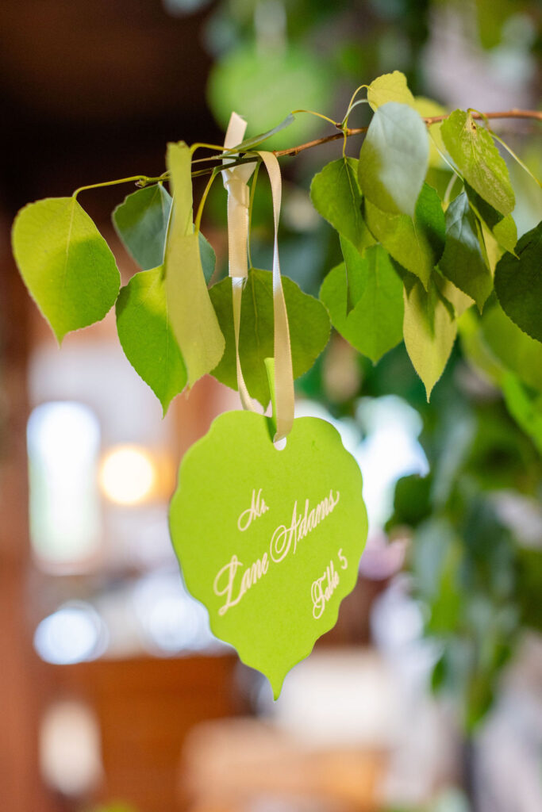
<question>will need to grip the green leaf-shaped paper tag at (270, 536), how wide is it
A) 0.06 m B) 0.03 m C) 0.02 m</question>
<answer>A</answer>
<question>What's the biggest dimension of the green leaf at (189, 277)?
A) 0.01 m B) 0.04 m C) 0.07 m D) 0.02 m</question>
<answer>C</answer>
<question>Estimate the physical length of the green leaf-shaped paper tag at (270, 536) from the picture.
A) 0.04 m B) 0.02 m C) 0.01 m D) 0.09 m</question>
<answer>D</answer>
